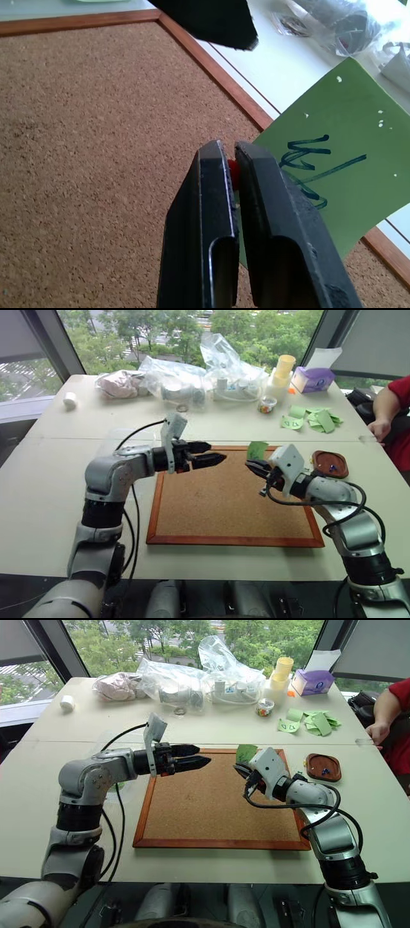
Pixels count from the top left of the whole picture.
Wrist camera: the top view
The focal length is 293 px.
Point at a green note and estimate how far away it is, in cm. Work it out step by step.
Position in the image: (339, 177)
Edges: (306, 92), (396, 210)
Size in the image = √((396 - 306)² + (210 - 92)²) = 148 px
True size ≈ 5.3 cm
Distance from the camera = focal length · true size / size in the image = 293 · 5.3 / 148 = 10.5 cm
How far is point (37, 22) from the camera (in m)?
0.238
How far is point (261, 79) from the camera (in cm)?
26.5
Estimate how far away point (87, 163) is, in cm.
17.2
